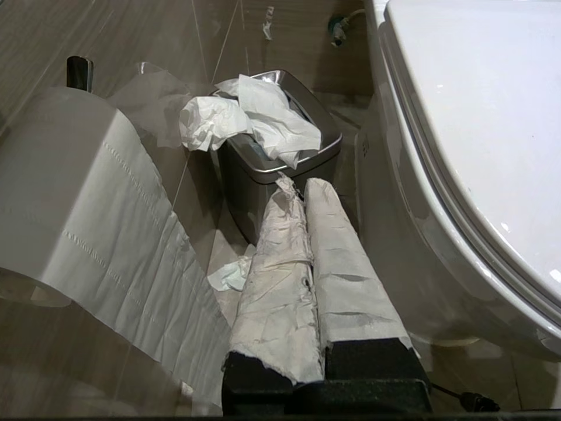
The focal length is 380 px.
**Give me the depth of the surface at [449, 27]. Give it in mm. A rough figure will do. Just the number.**
504

**As seen in the photo, which lies farther from the camera: the surface at [412, 130] or the surface at [513, 256]?**
surface at [412, 130]

**Tell me the distance from the camera to the surface at [471, 140]. Give it in mm. A rough figure will do. Just the number.**
402

**Say the depth of the surface at [415, 191]. Give it in mm. A rough figure will do. Just the number.**
433

**Depth reading at the surface at [98, 385] (mm)? A rough figure will do. Just the number.**
380

